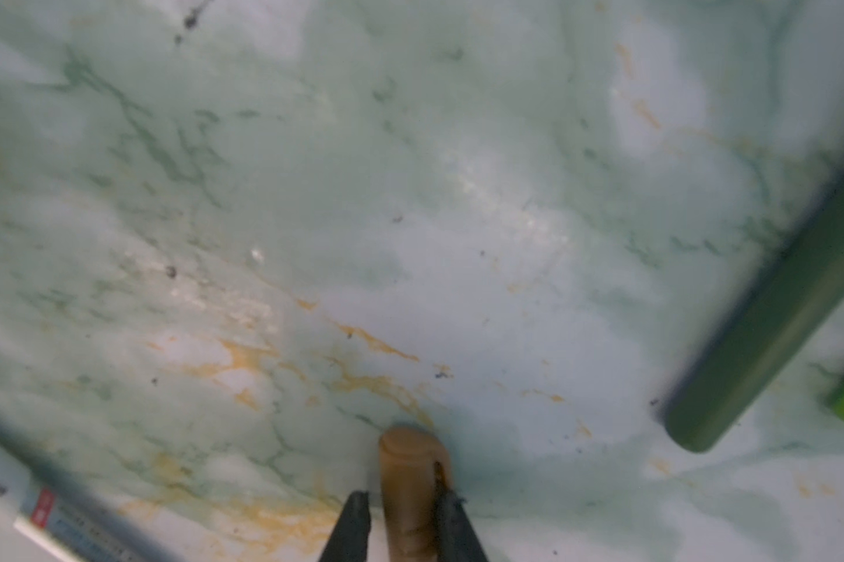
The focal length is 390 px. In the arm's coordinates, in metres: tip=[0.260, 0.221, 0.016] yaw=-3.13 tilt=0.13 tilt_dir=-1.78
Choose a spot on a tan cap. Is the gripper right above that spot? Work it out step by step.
Tan cap: pixel (409, 531)
Where the gripper would land: (397, 511)
Gap right in the picture ≈ 0.002 m
Gap up in the picture ≈ -0.001 m
Picture right, in the arm's axes = (cos(yaw), sin(yaw)) = (cos(-3.13), sin(-3.13)) = (-1.000, -0.012)
Picture up, in the arm's axes = (-sin(yaw), cos(yaw)) = (0.012, -1.000)
Move = gap right × picture right + gap up × picture up = 0.002 × (-1.000, -0.012) + (-0.001) × (0.012, -1.000) = (-0.002, 0.001) m
Target = tip + move = (0.260, 0.221) + (-0.002, 0.001) = (0.258, 0.222) m
Distance to move = √((-0.002)² + 0.001²) = 0.002 m
Lined up (within 0.02 m)? 0.002 < 0.02, so yes
